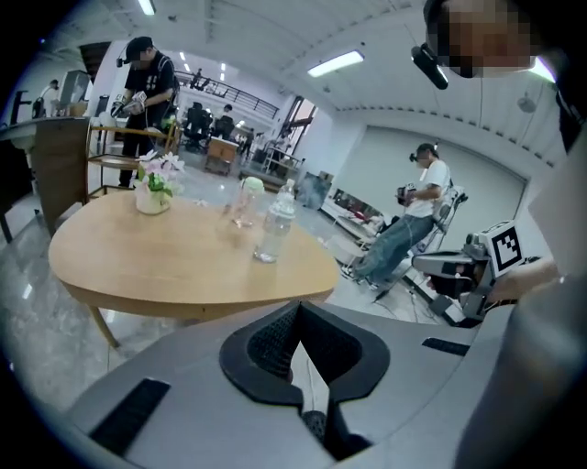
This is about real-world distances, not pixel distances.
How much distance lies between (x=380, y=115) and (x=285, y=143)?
261.1cm

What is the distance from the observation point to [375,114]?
89.60 inches

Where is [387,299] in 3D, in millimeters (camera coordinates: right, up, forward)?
(978, -726, 1237)

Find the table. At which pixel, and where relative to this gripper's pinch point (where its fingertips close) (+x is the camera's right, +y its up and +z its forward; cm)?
[174, 267], offset (-27.2, -2.3, 13.1)

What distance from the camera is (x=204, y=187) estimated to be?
181.6 cm

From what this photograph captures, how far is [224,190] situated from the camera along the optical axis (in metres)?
2.010

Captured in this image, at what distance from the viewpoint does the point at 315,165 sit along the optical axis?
3763mm

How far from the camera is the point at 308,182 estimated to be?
316.8 centimetres

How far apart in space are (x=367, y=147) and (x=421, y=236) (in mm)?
2769

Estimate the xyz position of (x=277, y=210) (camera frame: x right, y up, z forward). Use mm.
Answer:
(-44, 53, 326)

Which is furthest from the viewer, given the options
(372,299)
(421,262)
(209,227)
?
(372,299)

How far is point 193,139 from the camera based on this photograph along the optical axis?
2.659 m

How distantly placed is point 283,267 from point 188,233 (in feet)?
0.995

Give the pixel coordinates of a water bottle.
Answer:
[272,225]

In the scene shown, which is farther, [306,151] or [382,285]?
[306,151]

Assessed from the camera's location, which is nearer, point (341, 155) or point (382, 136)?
point (382, 136)

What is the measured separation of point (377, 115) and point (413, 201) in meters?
2.758

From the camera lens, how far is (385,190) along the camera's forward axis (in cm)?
243.0

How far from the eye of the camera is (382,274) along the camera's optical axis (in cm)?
118.8
